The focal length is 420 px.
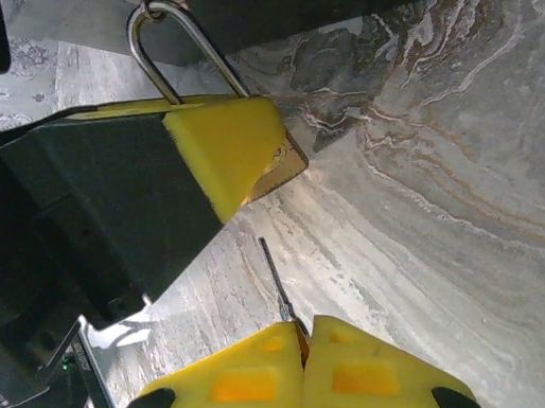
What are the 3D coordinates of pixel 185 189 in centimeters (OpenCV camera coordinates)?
(-2.5, -0.4, 12.0)

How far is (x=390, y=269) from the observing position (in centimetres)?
12.4

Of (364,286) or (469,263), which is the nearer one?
(469,263)

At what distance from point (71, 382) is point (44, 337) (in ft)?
1.028

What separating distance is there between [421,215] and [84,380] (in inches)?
14.79

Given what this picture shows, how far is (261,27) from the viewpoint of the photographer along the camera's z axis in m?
0.155

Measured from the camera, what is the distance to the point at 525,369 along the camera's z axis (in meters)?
0.093

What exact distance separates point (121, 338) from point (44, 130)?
25.4 centimetres

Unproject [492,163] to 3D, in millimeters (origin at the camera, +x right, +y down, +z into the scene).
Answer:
(54, -10, 99)

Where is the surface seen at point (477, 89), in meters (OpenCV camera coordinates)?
(0.052, -0.029, 0.101)

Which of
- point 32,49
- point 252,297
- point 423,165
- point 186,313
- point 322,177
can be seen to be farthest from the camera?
point 32,49

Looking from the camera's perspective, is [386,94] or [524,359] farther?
[386,94]

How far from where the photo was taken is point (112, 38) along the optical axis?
0.190m

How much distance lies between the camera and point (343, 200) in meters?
0.140

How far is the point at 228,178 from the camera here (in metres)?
0.122

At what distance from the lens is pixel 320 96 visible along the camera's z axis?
0.148 meters

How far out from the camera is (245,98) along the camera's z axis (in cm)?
13.3

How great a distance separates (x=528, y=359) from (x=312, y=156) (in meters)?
0.091

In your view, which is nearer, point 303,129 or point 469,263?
point 469,263

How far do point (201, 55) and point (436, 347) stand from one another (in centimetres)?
17.4

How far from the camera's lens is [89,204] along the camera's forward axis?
119 millimetres

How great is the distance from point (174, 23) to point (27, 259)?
0.342 ft

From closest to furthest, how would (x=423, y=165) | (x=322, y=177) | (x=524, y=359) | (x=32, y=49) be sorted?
(x=524, y=359) < (x=423, y=165) < (x=322, y=177) < (x=32, y=49)
